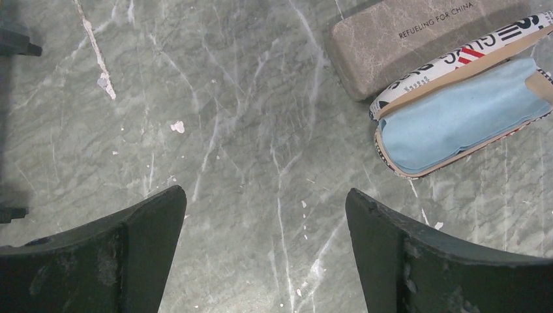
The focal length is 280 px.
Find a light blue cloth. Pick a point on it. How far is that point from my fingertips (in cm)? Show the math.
Where the fingertips would meet: pixel (264, 191), depth ≈ 14.9 cm
Light blue cloth: pixel (488, 104), depth ≈ 24.5 cm
Forward = object depth - fingertip depth = 24.5 - 14.9 = 9.6 cm
Right of the fingertips ≈ 19.4 cm
Down from the fingertips ≈ -6.5 cm
Total distance = √(forward² + right² + down²) = √(9.6² + 19.4² + (-6.5)²) = 22.6 cm
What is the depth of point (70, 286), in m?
0.066
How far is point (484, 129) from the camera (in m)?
0.241
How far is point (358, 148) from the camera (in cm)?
26.3
